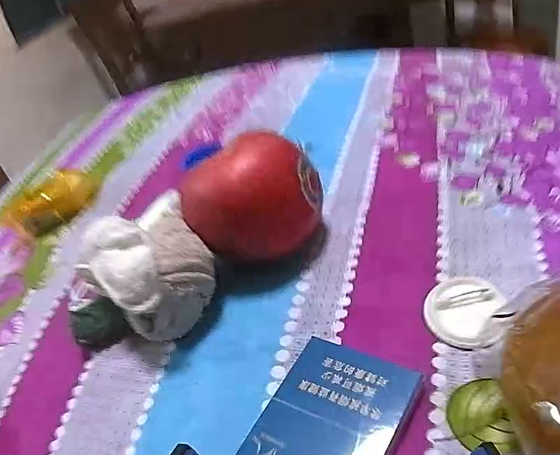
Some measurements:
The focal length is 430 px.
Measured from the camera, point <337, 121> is 40.8 cm away.
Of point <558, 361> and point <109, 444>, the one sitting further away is point <109, 444>.
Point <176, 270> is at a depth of 22.6 cm.
